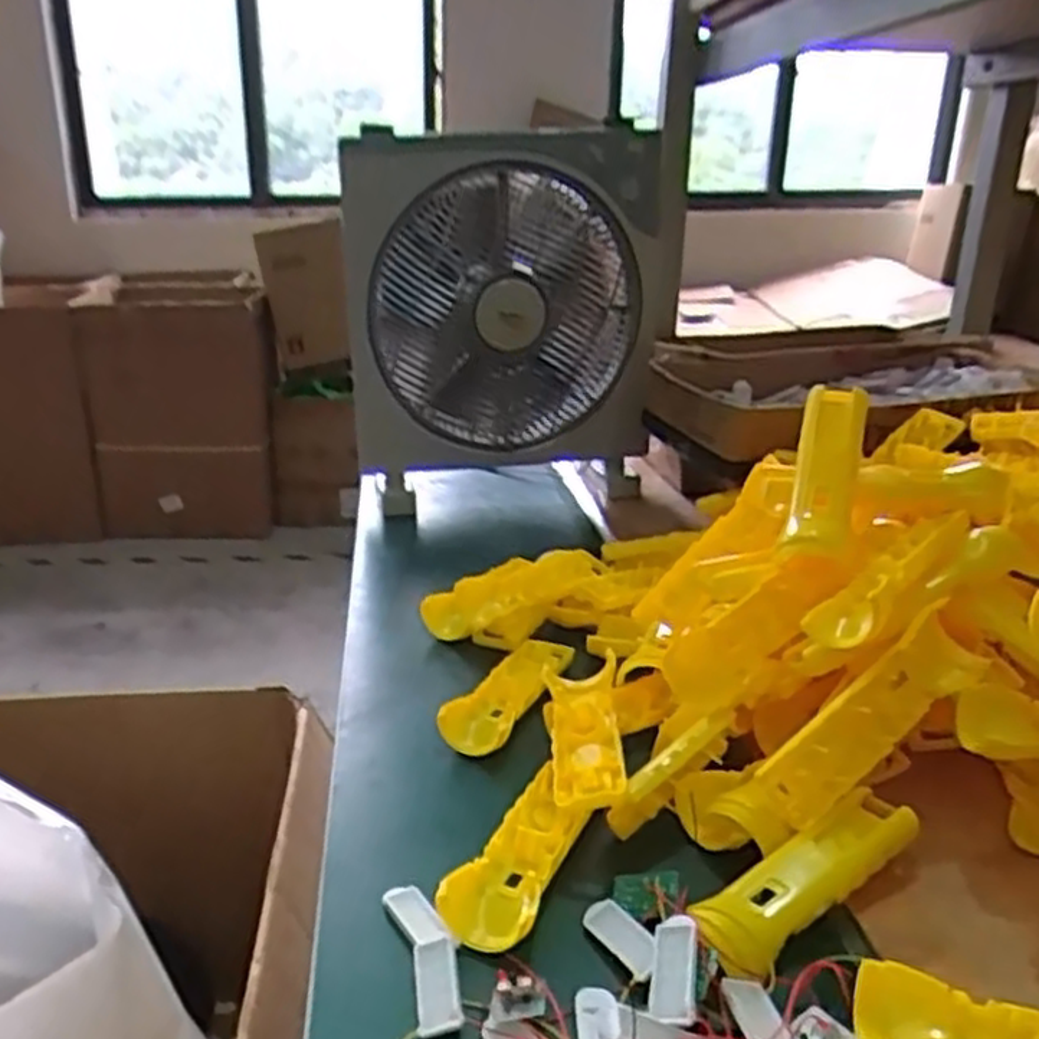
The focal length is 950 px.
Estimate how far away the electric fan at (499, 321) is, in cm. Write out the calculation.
Opposite edges: (495, 133), (495, 467)
True span ≈ 39.0 cm
Span in pixels = 467 − 133 = 334 px
Depth = focal length × true span ÷ span in pixels = 950 × 39.0 ÷ 334 = 110.9 cm
